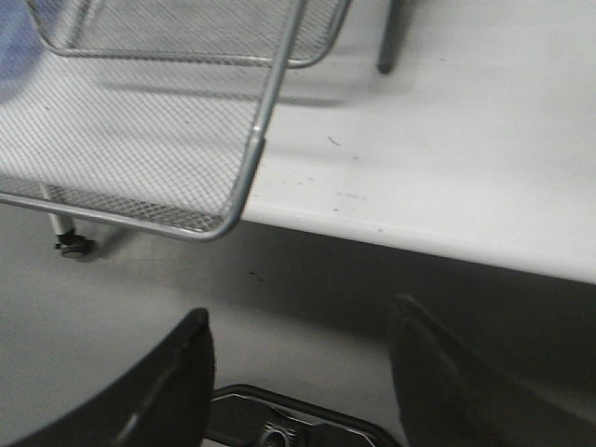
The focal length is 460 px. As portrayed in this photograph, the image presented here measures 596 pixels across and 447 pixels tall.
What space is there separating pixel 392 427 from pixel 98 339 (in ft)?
2.50

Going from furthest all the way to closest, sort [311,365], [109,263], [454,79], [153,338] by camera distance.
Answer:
[109,263]
[153,338]
[311,365]
[454,79]

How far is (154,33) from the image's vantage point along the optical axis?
1.268 feet

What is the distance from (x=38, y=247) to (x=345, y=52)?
1.29 m

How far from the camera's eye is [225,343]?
3.478 feet

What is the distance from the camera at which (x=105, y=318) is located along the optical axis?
1199 millimetres

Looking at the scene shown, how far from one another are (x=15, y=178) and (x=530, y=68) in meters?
0.40

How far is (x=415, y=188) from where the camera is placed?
0.28m

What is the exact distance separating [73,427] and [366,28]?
0.32 m

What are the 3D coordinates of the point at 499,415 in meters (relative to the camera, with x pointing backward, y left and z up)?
(-0.065, -0.029, -0.029)

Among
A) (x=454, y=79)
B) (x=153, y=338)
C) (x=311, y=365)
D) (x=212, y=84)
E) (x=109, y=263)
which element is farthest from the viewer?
(x=109, y=263)

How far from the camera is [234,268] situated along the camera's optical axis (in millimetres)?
1106

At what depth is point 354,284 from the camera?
98.2cm

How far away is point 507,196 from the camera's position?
0.27 metres

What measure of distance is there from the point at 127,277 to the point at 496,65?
111.7 centimetres

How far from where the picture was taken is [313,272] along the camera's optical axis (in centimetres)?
102.2

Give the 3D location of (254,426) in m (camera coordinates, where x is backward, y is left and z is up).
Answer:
(-0.876, 0.077, -0.405)

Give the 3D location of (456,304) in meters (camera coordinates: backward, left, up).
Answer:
(-0.832, -0.292, -0.166)

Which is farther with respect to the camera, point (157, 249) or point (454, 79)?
point (157, 249)

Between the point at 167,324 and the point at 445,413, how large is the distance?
1.14 m

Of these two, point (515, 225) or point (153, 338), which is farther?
point (153, 338)

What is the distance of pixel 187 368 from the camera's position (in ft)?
0.29
